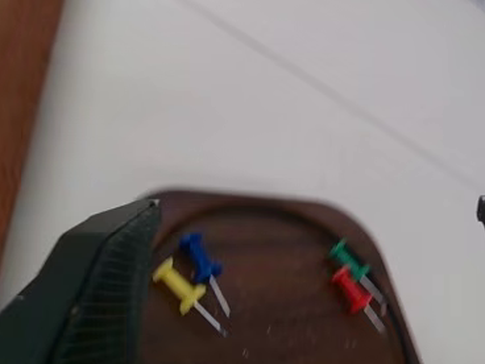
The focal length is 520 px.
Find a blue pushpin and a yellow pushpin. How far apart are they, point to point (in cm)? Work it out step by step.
Blue pushpin: pixel (208, 268), depth ~ 14.2 cm
Yellow pushpin: pixel (190, 293), depth ~ 13.7 cm
Offset across the image ~ 0.7 cm
Depth offset = 14.2 - 13.7 = 0.5 cm
Straight-line distance = sqrt(offset across the image**2 + depth offset**2) = sqrt(0.7**2 + 0.5**2) = 0.9 cm
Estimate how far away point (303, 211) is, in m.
0.17
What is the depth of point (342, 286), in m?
0.16
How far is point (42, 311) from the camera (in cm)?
6.2
